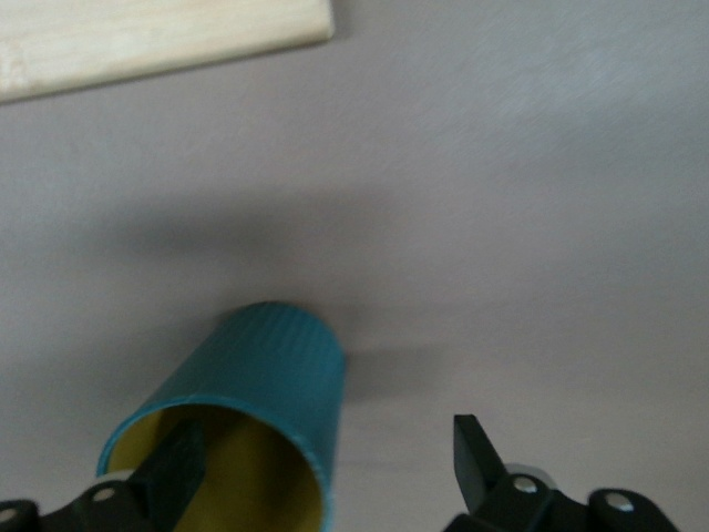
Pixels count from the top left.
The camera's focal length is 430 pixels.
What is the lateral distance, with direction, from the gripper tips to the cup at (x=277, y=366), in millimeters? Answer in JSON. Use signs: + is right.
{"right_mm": -19}
